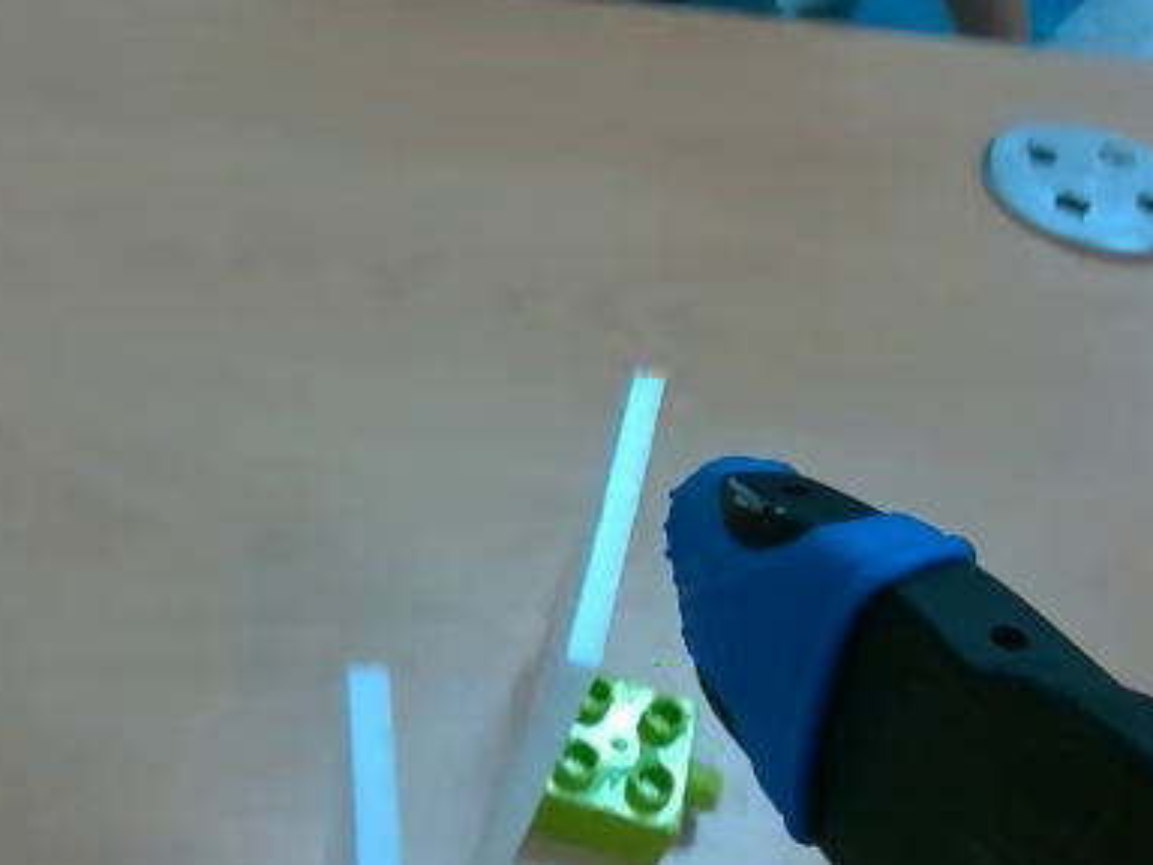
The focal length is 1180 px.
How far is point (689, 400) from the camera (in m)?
0.36
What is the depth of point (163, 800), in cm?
26.4
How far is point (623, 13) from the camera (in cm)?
50.9
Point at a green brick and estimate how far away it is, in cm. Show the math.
Location: (623, 788)
Edges: (611, 854), (664, 694)
Size in the image = √((664 - 611)² + (854 - 694)²) = 169 px
Physical size ≈ 3.7 cm
Depth = focal length · physical size / size in the image = 1180 · 3.7 / 169 = 25.8 cm
